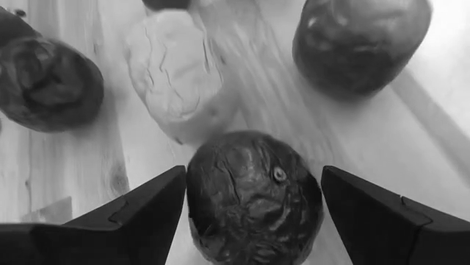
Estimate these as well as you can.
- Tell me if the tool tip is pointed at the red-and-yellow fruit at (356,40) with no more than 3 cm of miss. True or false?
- false
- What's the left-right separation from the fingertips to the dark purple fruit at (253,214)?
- 0.4 cm to the left
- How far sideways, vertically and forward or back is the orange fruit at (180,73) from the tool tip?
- 3.9 cm to the left / 4.3 cm up / 2.8 cm forward
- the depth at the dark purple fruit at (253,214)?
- about 8.8 cm
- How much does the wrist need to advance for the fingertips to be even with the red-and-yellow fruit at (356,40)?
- about 1.3 cm
